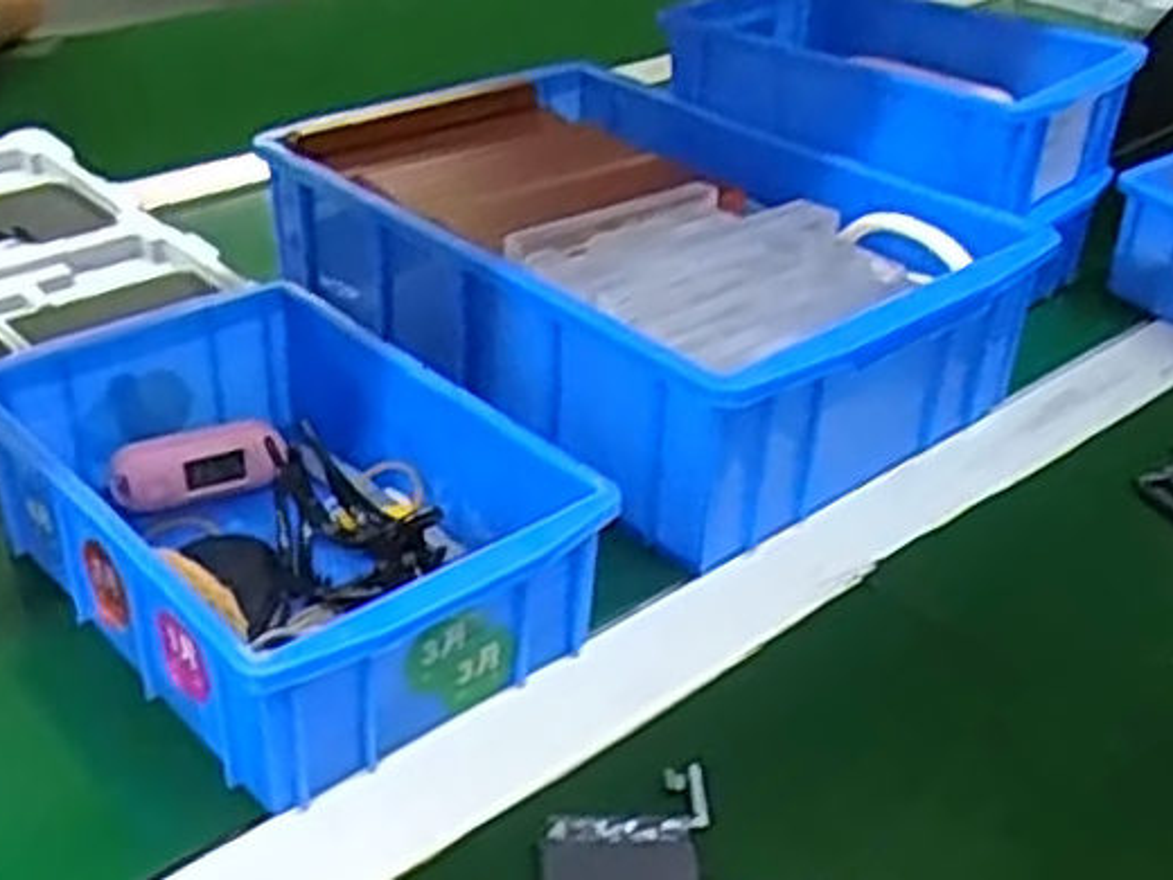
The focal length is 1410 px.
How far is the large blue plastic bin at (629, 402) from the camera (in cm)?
62.3
